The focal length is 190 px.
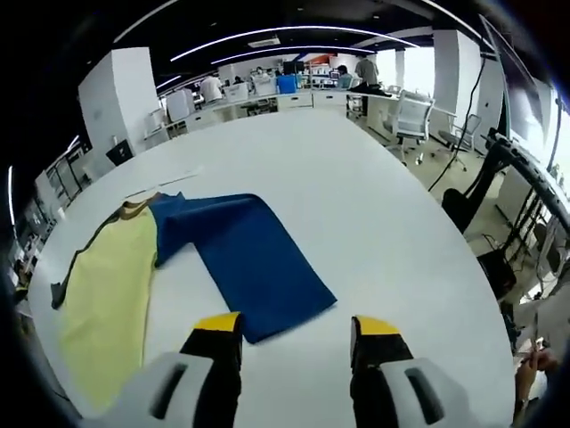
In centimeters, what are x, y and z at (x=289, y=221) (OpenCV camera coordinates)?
(-0.7, -1.0, 24.2)

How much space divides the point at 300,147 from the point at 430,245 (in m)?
0.35

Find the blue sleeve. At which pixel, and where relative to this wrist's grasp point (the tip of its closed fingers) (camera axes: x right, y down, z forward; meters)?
[245, 258], offset (-0.066, -0.023, 0.076)

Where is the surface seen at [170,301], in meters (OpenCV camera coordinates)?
(-0.141, 0.082, 0.170)

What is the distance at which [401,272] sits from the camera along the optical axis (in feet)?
0.56

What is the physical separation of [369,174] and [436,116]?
11.412 ft

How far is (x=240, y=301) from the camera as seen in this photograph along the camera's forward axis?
0.17 m

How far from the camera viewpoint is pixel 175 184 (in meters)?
0.38

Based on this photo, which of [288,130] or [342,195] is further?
[288,130]

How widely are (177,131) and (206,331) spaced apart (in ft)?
12.73

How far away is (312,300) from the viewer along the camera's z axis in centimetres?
16.2

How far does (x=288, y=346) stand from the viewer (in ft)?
0.45

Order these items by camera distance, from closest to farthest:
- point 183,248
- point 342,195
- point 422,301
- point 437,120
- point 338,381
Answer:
point 338,381
point 422,301
point 183,248
point 342,195
point 437,120

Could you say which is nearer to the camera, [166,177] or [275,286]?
[275,286]

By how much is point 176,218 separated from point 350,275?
223 mm

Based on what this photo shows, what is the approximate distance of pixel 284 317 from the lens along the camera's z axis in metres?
0.15

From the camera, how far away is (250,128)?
2.032 feet

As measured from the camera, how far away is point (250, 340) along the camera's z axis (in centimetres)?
13.9
